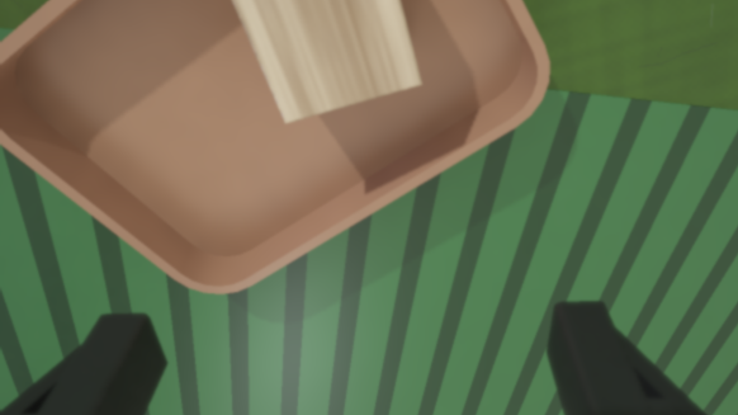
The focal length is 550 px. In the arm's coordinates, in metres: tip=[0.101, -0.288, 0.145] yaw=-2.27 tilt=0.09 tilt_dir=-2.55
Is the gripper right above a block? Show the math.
Block: pixel (321, 9)
Spot straight below the gripper: (348, 121)
Offset right in the picture ~ -0.002 m
Offset up in the picture ~ 0.039 m
Picture right, in the arm's axes = (cos(yaw), sin(yaw)) = (cos(-2.27), sin(-2.27)) = (-0.644, -0.765)
Picture up, in the arm's axes = (-sin(yaw), cos(yaw)) = (0.765, -0.644)
Move = offset right * picture right + offset up * picture up = -0.002 * (-0.644, -0.765) + 0.039 * (0.765, -0.644) = (0.031, -0.024) m
Target = tip + move = (0.101, -0.288) + (0.031, -0.024) = (0.132, -0.312) m
Length of the move = sqrt(0.031**2 + (-0.024)**2) = 0.039 m
Lined up (within 0.02 m)? 0.039 >= 0.02, so no
